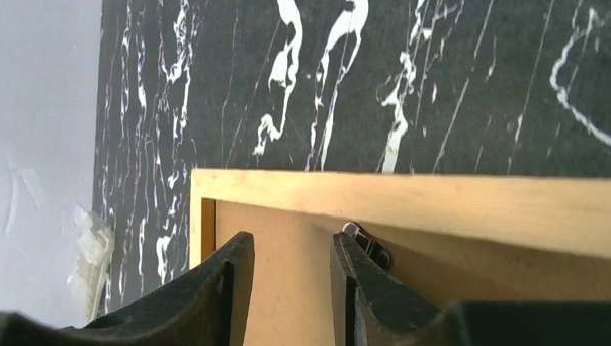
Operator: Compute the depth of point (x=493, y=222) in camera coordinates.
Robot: approx. 0.098 metres
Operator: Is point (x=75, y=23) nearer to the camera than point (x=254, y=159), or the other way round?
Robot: point (x=254, y=159)
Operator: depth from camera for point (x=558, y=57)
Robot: approx. 0.107 metres
